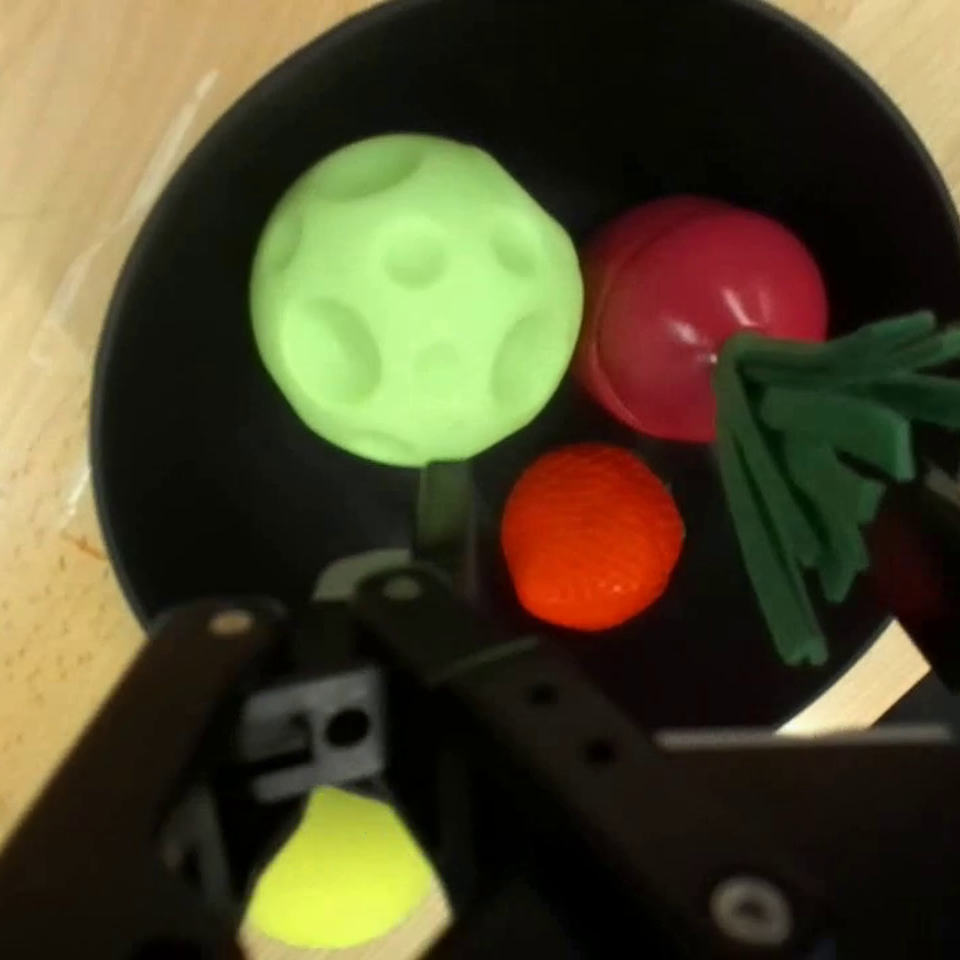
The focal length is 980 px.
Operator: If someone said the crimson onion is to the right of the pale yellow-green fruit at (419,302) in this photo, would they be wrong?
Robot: No.
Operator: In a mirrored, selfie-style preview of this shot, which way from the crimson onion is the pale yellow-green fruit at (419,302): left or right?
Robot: Right.
